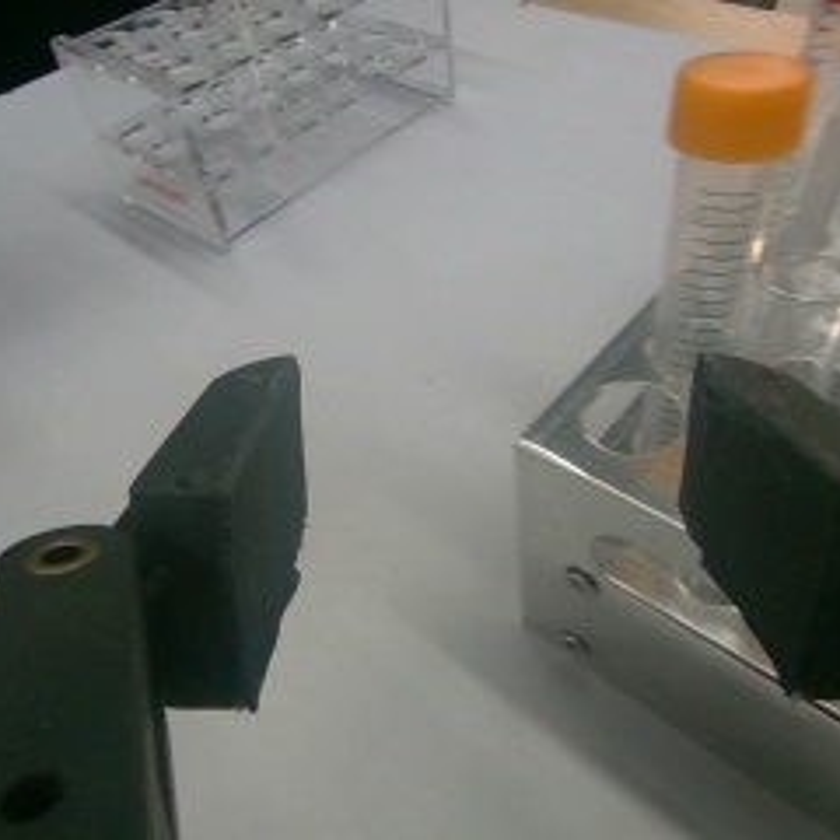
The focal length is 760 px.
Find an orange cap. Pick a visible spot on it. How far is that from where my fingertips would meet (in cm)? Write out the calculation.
Where the fingertips would meet: pixel (500, 464), depth ≈ 11.2 cm
Orange cap: pixel (743, 96), depth ≈ 11.3 cm
Forward = object depth − fingertip depth = 11.3 − 11.2 = 0.1 cm
Right of the fingertips ≈ 3.6 cm
Down from the fingertips ≈ -5.5 cm
Straight-line distance = √(forward² + right² + down²) = √(0.1² + 3.6² + (-5.5)²) = 6.6 cm
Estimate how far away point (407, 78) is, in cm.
39.5
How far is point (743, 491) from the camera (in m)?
0.088
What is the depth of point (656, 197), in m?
0.318
